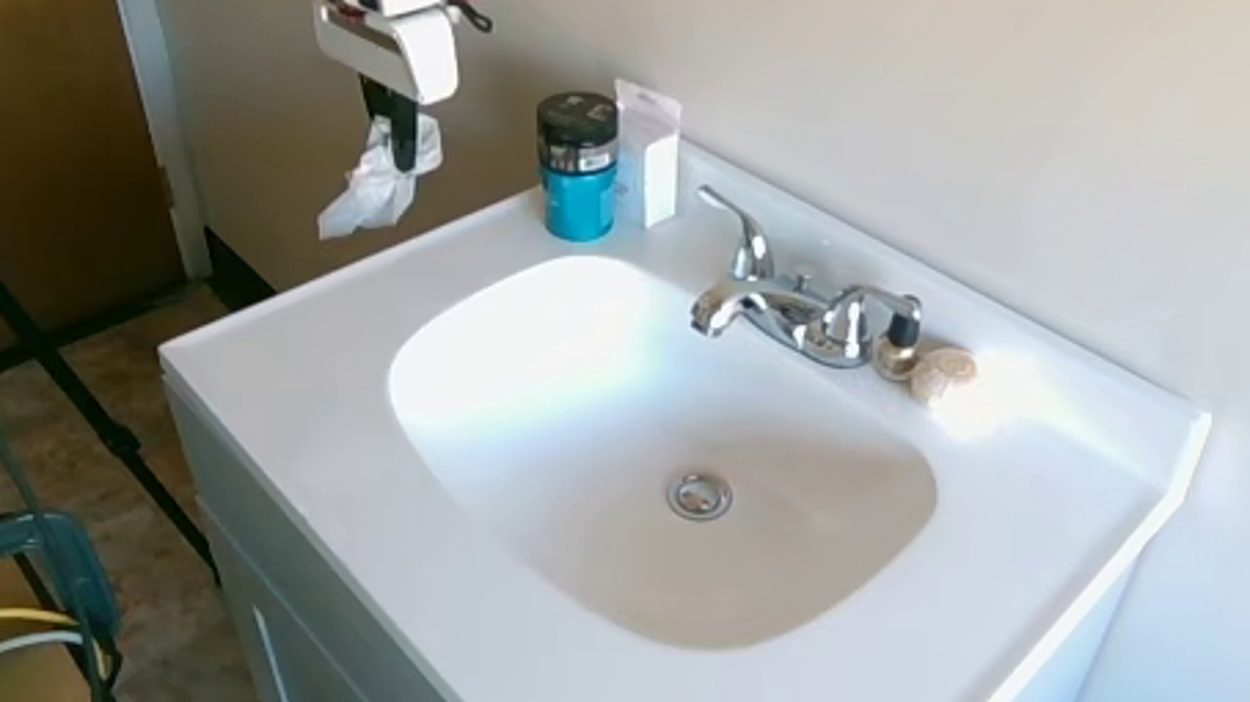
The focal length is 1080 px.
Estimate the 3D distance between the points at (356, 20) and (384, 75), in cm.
5.3
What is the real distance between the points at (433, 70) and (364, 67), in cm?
10.5
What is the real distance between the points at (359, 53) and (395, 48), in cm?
7.2
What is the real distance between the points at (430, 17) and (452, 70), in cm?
4.7
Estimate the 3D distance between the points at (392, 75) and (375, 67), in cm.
3.0
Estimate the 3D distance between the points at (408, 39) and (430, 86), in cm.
4.4
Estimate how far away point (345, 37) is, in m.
1.00
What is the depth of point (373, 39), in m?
0.96
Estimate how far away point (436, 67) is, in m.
0.92
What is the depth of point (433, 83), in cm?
92.4
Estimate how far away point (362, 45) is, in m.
0.98
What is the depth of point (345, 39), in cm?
100.0
